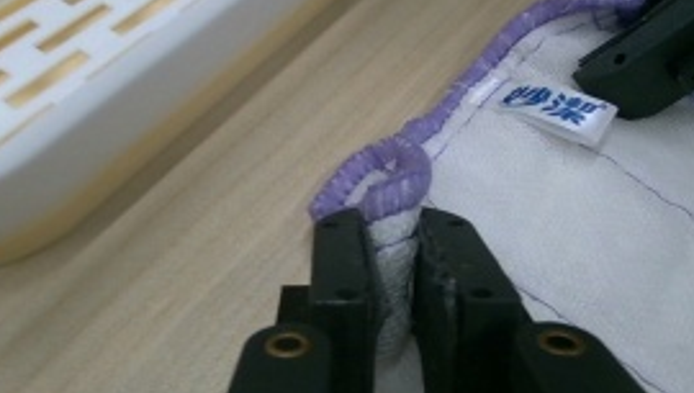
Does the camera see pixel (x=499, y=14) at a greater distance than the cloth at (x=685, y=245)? yep
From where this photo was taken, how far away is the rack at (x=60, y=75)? 13.1 centimetres
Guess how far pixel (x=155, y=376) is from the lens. 10.6 centimetres
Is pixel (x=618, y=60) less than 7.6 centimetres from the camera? nope
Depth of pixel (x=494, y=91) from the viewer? 13.7 centimetres
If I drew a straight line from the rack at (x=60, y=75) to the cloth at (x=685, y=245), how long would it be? 14.2 centimetres
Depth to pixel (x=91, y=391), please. 10.3 centimetres
